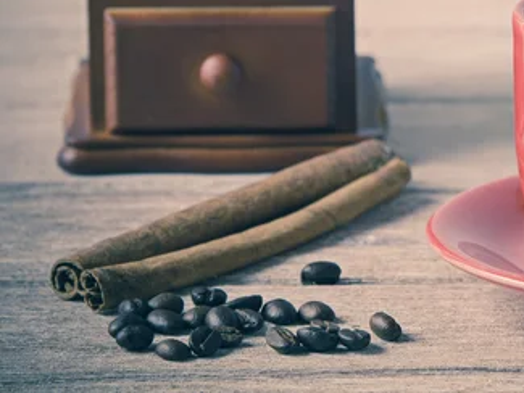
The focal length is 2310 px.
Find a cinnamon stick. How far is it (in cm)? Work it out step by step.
Pixel: (224, 215)
Edges: (50, 279), (389, 150)
Apparent span = sqrt((389 - 50)^2 + (279 - 150)^2) = 363 px
Physical span ≈ 11.9 cm
Depth = focal length * physical span / apparent span = 2310 * 11.9 / 363 = 75.7 cm
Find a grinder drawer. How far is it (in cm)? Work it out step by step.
Pixel: (220, 68)
Edges: (105, 71), (334, 66)
Apparent span = sqrt((334 - 105)^2 + (71 - 66)^2) = 229 px
Physical span ≈ 8.3 cm
Depth = focal length * physical span / apparent span = 2310 * 8.3 / 229 = 83.7 cm
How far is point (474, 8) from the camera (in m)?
1.044
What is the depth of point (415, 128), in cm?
88.8
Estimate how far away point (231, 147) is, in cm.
83.8
